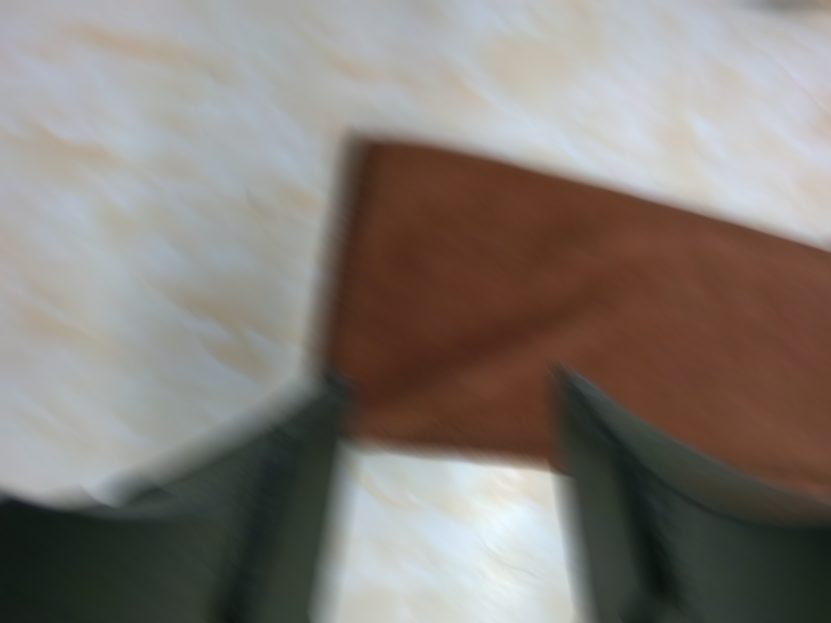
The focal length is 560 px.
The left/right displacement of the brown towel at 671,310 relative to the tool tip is 121 mm to the right.
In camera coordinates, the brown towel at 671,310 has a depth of 310 mm.
